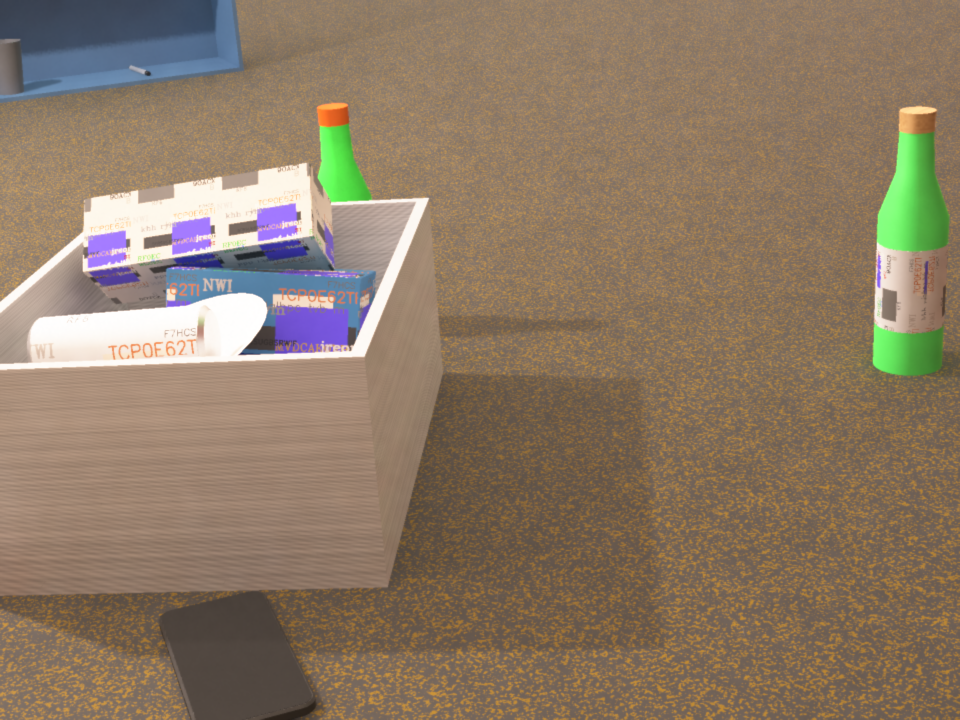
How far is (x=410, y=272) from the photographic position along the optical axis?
116.2 centimetres

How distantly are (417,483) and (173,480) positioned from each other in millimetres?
231

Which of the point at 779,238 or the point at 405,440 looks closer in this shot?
the point at 405,440

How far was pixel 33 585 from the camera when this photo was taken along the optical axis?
3.312ft

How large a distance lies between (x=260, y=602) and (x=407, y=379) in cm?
23.4

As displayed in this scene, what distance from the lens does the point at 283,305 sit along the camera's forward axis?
3.870 ft

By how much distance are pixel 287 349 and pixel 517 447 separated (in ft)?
0.68

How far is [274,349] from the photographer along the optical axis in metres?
1.18

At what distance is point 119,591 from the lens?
1006 millimetres

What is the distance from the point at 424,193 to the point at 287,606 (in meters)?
1.11

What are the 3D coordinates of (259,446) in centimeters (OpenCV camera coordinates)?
(-14.6, 5.7, 95.8)

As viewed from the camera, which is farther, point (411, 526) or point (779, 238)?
point (779, 238)

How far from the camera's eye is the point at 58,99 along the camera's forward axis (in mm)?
2938

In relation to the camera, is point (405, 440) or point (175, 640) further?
point (405, 440)

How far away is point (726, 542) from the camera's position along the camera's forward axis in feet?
3.34

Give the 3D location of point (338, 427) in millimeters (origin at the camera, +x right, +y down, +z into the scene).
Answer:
(-93, 44, 949)

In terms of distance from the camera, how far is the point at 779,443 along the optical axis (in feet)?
3.83
